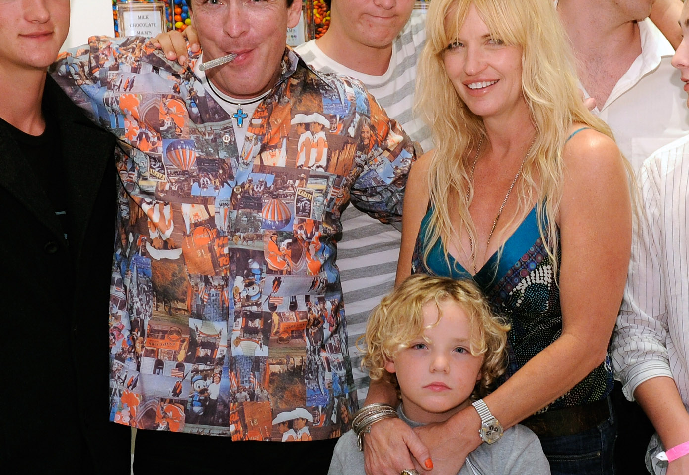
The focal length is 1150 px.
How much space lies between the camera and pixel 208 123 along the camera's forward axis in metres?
1.93

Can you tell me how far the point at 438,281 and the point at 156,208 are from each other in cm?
48

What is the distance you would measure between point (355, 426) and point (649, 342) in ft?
1.69

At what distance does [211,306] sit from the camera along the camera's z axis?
1.89 m

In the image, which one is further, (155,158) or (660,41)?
(660,41)

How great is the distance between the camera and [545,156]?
1.84 metres

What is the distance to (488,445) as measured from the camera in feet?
5.79

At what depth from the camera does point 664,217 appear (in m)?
1.91

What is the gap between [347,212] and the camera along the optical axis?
2358mm

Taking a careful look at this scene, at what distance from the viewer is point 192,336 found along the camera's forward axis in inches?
74.5

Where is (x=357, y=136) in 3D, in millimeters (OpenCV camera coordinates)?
(23, -173, 1988)

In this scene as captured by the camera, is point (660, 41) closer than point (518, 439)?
No

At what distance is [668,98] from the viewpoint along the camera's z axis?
2395mm

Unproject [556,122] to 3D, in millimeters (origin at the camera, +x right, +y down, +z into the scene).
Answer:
(341, -184, 1848)

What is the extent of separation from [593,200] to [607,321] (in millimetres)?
192

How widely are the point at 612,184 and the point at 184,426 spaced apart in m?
0.79

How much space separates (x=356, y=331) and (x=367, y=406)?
470 mm

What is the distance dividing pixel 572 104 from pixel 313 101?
1.43 ft

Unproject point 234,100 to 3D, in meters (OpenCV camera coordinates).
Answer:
(-0.18, -0.23, 1.95)

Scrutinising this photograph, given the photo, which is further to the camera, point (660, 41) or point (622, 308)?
point (660, 41)

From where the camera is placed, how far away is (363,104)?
6.63 ft
